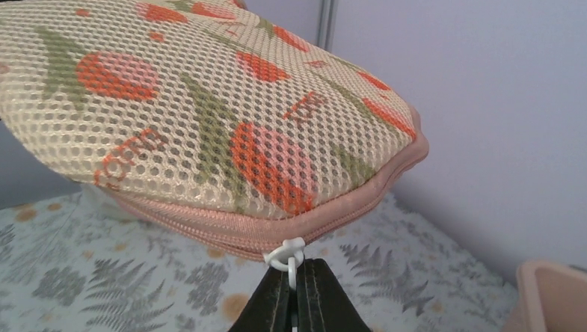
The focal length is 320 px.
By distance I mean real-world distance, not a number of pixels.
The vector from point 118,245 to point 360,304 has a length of 37.2 cm.
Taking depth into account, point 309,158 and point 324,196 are 1.3 cm apart.
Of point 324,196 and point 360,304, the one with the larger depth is point 360,304.
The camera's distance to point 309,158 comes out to 10.3 cm.
